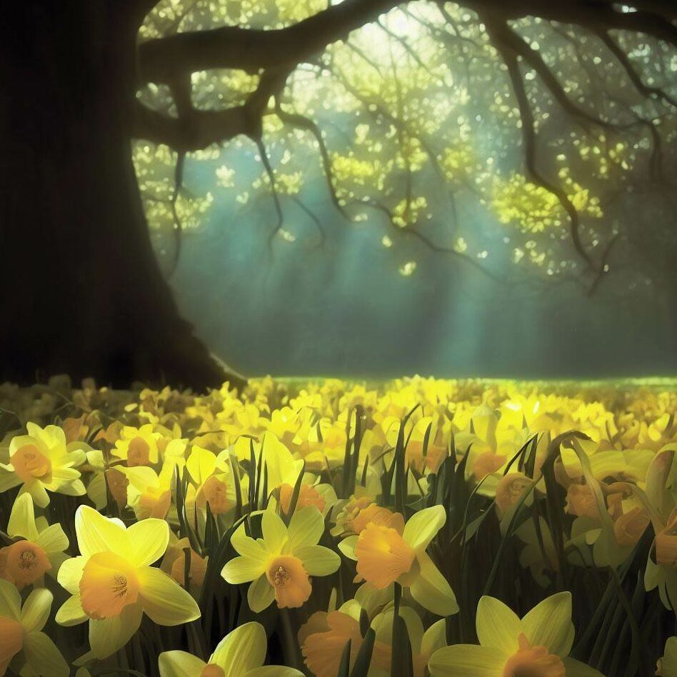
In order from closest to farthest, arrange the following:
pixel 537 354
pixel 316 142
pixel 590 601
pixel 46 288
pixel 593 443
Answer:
pixel 590 601 → pixel 593 443 → pixel 46 288 → pixel 316 142 → pixel 537 354

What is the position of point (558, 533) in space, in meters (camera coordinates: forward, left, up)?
(0.85, -0.26, -0.23)

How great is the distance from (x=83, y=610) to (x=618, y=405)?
3.35 meters

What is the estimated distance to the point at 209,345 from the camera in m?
9.13

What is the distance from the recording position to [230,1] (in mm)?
7918

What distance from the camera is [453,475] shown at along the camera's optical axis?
0.95 meters

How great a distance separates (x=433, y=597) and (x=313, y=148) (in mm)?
8765

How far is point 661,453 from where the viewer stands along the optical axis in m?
0.82

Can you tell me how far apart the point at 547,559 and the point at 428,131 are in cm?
803

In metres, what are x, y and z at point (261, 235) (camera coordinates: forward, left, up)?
(9.22, 0.99, 1.32)

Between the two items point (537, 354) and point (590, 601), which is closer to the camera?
point (590, 601)

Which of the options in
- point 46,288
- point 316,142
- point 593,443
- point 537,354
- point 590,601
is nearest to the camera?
point 590,601

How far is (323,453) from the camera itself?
1.30 m

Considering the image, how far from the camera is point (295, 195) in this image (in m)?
9.20

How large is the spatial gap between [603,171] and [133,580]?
9110mm

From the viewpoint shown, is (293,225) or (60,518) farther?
(293,225)

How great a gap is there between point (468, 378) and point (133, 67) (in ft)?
18.1

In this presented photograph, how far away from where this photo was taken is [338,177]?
9016 mm

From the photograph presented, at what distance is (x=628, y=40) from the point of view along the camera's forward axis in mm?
8227

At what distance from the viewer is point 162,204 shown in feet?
32.6

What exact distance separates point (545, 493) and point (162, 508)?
0.52 metres

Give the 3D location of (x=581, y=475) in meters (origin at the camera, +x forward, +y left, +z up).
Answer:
(1.00, -0.34, -0.19)

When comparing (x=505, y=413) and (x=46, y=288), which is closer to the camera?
(x=505, y=413)
